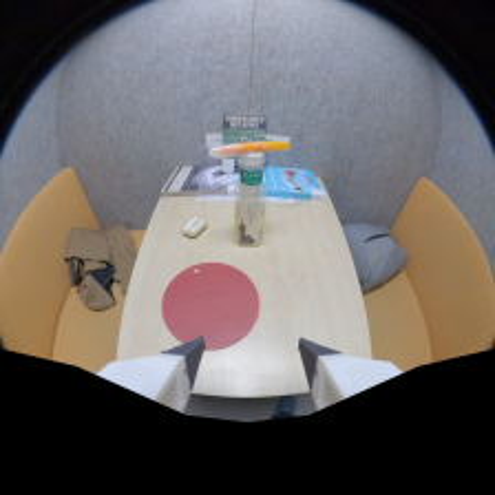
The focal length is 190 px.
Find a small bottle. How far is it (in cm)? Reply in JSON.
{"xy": [250, 191], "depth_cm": 32.9}
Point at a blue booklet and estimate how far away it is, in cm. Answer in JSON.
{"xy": [279, 182], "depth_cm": 59.5}
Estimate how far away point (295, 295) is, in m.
0.350
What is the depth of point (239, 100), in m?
0.493
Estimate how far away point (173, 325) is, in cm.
29.4
